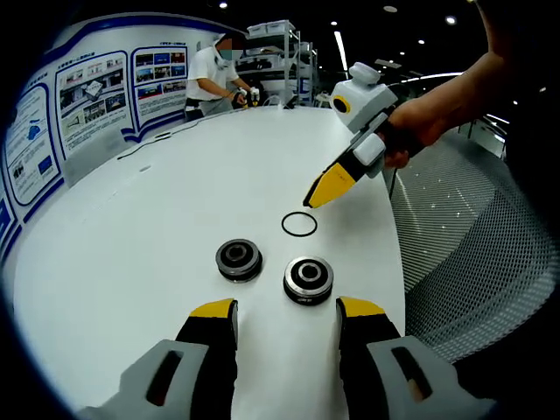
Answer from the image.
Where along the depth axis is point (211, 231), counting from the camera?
About 0.219 m.
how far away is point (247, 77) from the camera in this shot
It's roughly 2.153 m from the lens.
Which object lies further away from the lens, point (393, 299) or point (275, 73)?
I'd go with point (275, 73).
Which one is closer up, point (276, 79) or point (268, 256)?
Point (268, 256) is closer to the camera.
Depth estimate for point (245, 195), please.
0.282 m, roughly.
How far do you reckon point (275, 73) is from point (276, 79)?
approx 0.158 m
